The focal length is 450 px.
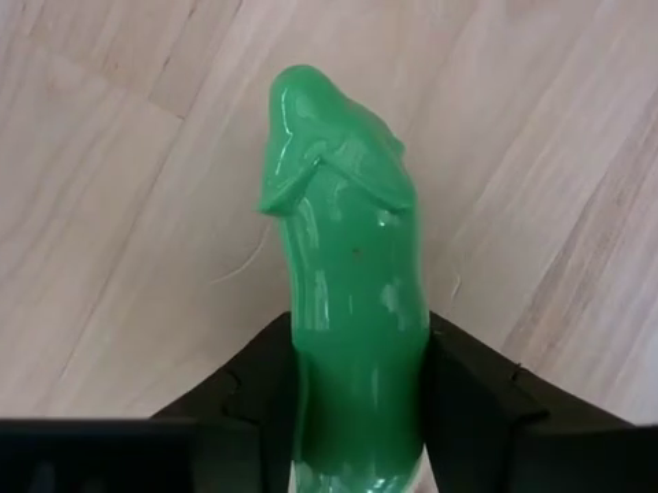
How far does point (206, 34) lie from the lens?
0.09 meters

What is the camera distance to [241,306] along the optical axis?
0.315ft

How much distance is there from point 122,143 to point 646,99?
0.376 ft

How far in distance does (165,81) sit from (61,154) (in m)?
0.03

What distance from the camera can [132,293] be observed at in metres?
0.09

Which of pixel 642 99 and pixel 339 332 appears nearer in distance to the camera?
pixel 339 332

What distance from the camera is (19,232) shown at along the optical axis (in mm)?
91

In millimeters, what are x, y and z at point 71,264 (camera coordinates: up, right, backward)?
(-4, -56, -92)

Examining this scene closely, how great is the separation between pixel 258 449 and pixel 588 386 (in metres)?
0.08

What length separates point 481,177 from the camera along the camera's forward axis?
0.325ft

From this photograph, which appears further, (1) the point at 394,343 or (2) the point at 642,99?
(2) the point at 642,99

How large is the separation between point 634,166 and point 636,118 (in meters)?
0.01

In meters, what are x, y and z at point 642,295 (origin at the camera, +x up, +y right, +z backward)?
(-0.011, 0.071, -0.104)

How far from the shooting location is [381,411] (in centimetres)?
8.2

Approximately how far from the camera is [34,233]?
0.09 meters

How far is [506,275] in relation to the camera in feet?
0.33

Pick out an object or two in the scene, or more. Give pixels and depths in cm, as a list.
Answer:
- green toy pea pod [347, 260]: 8.0 cm
